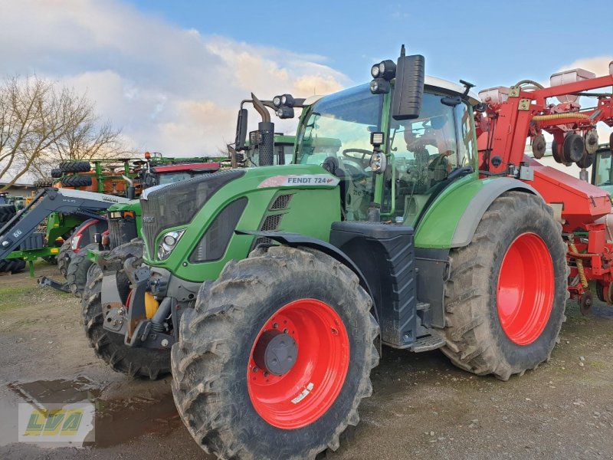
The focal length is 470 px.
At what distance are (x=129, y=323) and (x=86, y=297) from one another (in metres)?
1.19

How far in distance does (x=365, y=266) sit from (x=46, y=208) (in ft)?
27.3

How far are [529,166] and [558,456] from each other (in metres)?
3.50

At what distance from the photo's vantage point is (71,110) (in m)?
23.1

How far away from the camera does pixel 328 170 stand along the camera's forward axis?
3766mm

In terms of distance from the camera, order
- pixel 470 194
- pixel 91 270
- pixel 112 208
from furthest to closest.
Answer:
pixel 112 208 > pixel 91 270 > pixel 470 194

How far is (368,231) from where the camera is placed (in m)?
3.30

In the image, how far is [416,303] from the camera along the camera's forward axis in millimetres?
3541

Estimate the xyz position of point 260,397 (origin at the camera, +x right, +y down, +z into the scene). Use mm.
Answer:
(-277, 1016, 2881)

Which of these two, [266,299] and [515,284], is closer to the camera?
[266,299]

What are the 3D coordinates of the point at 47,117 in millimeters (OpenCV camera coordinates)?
(-12078, -5227, 22109)

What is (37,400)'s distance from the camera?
3.88 meters

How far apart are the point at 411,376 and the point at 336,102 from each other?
2432 millimetres

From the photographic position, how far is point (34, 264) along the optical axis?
12.4 meters

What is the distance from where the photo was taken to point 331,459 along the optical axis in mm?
2855

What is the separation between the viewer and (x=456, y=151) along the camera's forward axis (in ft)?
14.1

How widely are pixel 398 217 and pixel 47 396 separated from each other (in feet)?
10.7

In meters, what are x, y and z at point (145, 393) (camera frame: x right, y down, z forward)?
(-1.31, 1.33, 3.87)

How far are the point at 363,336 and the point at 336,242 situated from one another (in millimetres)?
805

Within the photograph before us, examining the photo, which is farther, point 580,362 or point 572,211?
point 572,211

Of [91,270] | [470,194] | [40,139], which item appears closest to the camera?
[470,194]

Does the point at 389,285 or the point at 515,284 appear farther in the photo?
the point at 515,284

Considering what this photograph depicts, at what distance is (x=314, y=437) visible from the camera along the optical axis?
9.03 ft
